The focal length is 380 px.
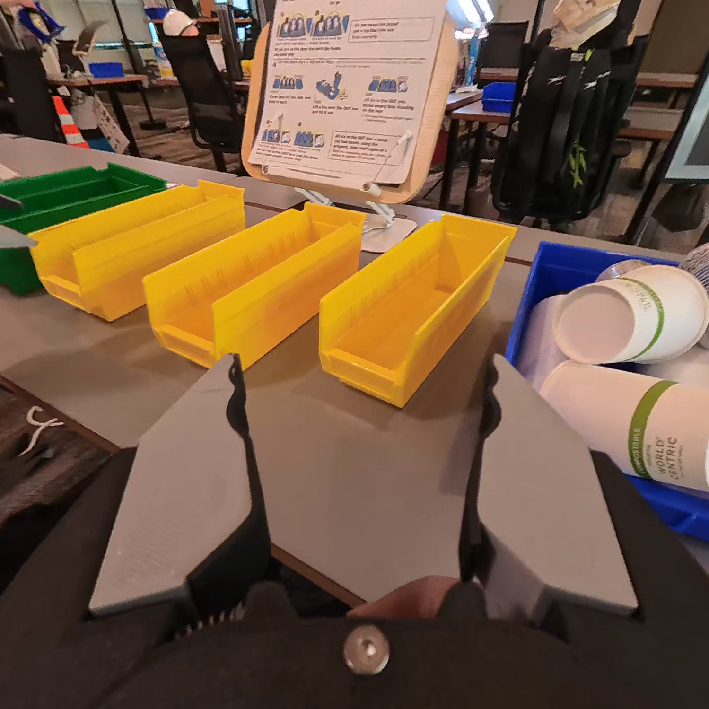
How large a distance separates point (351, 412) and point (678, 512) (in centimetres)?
27.2

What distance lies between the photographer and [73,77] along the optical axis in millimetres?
3928

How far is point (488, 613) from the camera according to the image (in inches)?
2.65

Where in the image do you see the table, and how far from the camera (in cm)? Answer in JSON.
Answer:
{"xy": [353, 488], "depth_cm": 32.0}

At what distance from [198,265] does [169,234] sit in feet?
0.485

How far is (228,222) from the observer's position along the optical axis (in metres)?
0.644

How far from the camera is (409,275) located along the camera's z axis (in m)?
0.504

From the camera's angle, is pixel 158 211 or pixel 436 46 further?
pixel 158 211

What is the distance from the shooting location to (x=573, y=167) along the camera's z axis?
5.663 feet

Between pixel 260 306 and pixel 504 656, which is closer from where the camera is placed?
pixel 504 656

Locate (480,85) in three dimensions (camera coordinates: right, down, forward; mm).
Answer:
(1025, -2144, 3280)

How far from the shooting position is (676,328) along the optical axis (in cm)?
30.0

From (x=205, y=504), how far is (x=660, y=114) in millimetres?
2944

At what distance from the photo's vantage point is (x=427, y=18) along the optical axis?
0.558 metres

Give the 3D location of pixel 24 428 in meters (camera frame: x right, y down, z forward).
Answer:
(-1.209, 0.284, 1.409)

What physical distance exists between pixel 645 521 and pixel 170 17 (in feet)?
13.956

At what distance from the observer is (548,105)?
161.0cm
